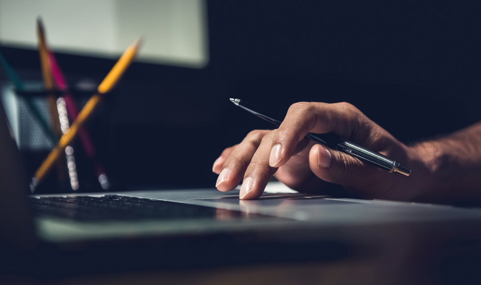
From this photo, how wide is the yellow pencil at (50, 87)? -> ~0.6cm
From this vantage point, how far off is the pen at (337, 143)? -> ~39.8cm
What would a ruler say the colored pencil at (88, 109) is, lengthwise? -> ~17.6cm
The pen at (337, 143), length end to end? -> ~13.6cm
